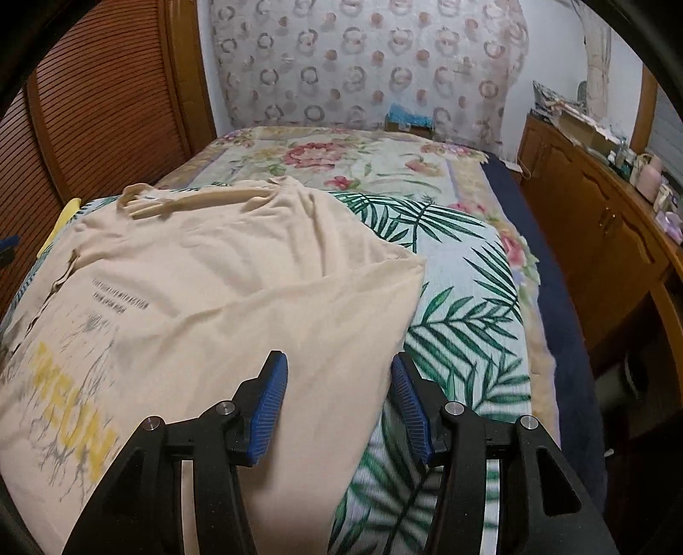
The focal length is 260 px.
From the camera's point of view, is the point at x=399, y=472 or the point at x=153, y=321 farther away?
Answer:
the point at x=153, y=321
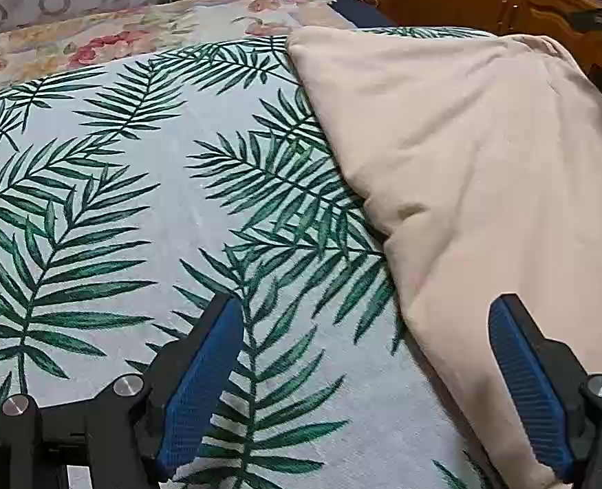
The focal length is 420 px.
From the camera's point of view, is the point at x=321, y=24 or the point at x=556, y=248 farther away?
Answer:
the point at x=321, y=24
